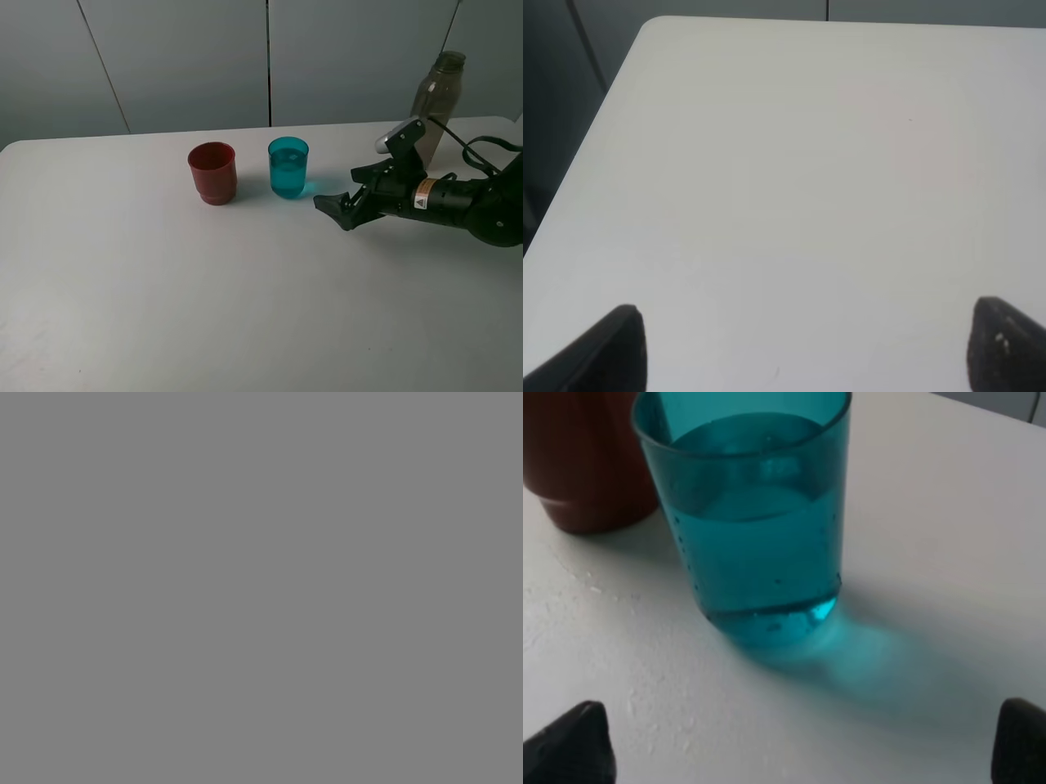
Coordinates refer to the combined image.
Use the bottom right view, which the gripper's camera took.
Input: Which way and how far, horizontally and vertically, to line the fingers up with the red cup at [580, 464]? Reply in plain English.
Output: Move 3.8 inches left and 1.4 inches up to align with the red cup at [580, 464].
Input: Need depth of the red cup at [580, 464] from the camera. Reply in plain English.
Output: Close to 9.4 inches.
